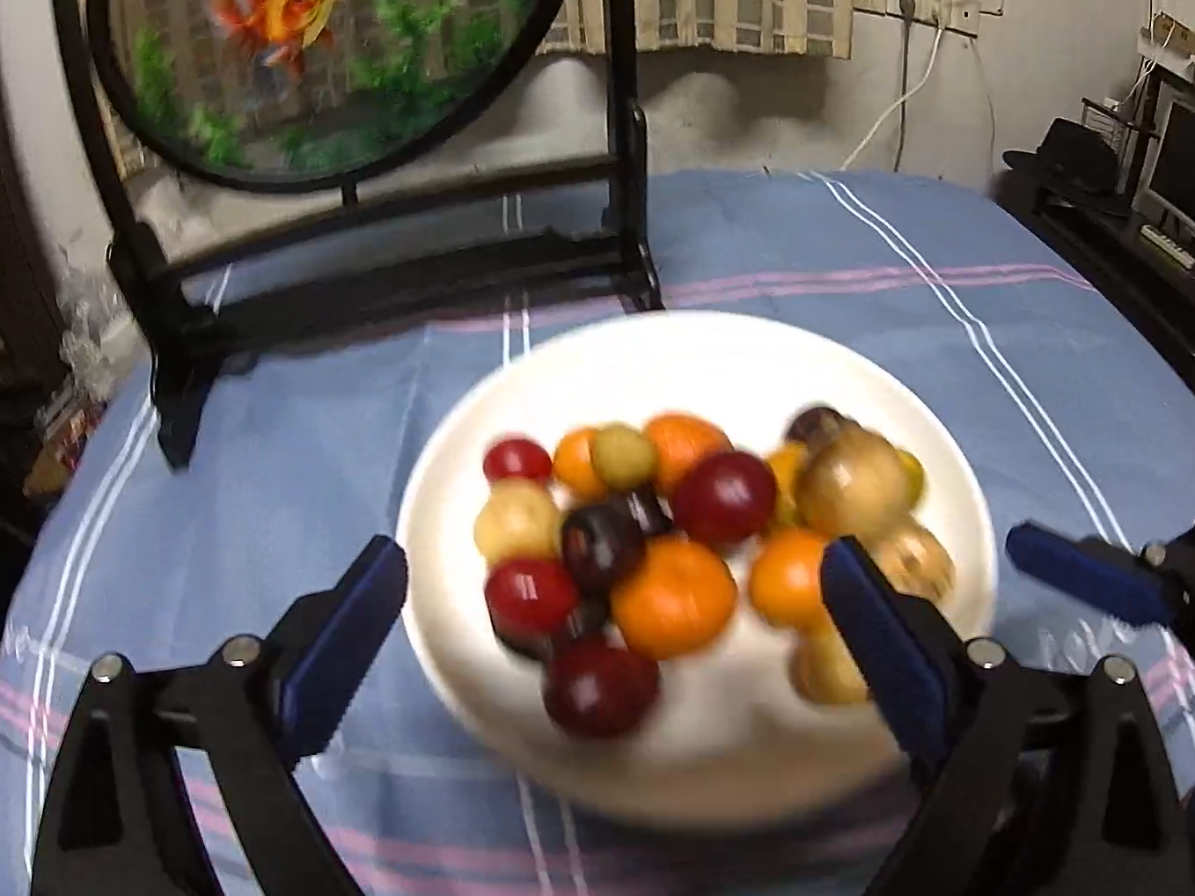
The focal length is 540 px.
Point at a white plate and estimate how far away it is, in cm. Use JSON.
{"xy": [700, 366], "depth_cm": 29.3}
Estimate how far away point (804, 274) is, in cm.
36.9
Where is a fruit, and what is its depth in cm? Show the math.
Position in the image: (723, 498)
Opposite edges: (690, 535), (763, 462)
Span in the image = sqrt((763 - 690)**2 + (535 - 462)**2) = 103 px
Actual span ~ 3.8 cm
Depth = focal length * actual span / span in the image = 540 * 3.8 / 103 = 19.9 cm
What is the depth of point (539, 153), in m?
0.920
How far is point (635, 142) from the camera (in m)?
0.291
